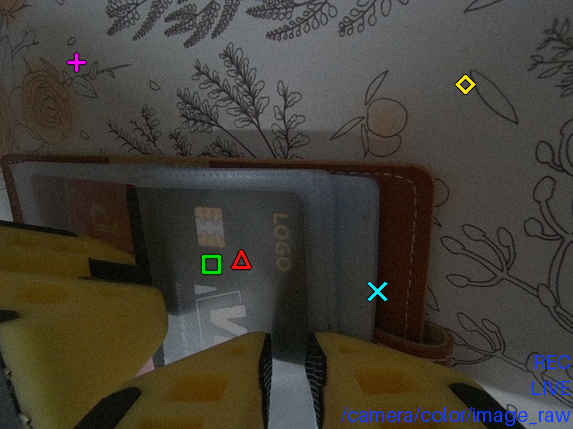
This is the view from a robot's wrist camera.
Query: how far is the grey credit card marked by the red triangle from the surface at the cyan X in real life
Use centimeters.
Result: Around 3.5 cm
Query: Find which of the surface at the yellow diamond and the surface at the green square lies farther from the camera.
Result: The surface at the green square
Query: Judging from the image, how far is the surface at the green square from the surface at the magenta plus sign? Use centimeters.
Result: Around 8.3 cm
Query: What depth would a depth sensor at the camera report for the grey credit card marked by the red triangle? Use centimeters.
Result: Around 9.1 cm
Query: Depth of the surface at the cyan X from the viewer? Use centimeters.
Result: Around 8.6 cm
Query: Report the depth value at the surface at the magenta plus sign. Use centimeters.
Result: Around 11.4 cm
